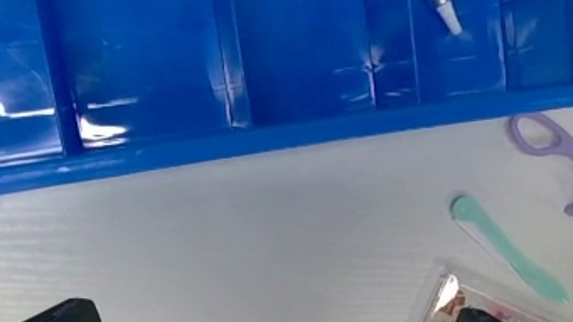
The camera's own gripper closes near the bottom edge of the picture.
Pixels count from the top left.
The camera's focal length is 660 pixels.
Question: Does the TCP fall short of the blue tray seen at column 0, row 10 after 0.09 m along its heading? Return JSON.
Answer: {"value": true}

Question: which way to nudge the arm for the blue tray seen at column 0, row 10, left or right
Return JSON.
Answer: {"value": "left"}

